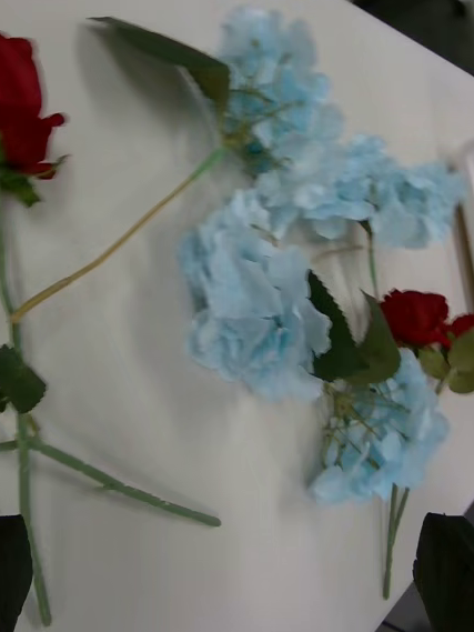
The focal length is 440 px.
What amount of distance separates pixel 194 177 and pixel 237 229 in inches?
2.41

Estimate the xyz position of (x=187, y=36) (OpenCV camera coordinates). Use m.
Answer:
(-0.042, -0.238, 0.363)

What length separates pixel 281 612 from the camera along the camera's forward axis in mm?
366

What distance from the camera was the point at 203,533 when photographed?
321 millimetres

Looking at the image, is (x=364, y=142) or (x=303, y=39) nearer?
(x=303, y=39)

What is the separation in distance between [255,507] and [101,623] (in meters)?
0.141

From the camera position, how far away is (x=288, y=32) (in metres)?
0.328

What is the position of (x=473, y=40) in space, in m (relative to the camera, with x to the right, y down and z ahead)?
(1.728, -2.018, 3.178)

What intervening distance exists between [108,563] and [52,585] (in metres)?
0.035

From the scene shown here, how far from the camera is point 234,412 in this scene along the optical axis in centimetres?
35.4

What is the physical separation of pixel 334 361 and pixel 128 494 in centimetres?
16.0

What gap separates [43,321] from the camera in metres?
0.259

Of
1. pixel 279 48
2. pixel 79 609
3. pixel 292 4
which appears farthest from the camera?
pixel 292 4

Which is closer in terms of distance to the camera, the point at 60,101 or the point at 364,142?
the point at 60,101

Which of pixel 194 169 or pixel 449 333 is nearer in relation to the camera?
pixel 194 169

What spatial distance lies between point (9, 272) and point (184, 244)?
0.423 ft

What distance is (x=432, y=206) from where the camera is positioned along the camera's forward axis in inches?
16.17

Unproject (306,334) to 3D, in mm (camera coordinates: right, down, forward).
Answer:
(46, 12, 291)

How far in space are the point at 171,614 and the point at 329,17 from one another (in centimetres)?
63.3

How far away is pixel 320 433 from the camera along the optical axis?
16.78 inches

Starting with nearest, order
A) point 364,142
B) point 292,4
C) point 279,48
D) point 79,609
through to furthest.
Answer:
point 79,609
point 279,48
point 364,142
point 292,4

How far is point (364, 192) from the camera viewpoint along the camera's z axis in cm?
40.6

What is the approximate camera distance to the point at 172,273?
327 mm
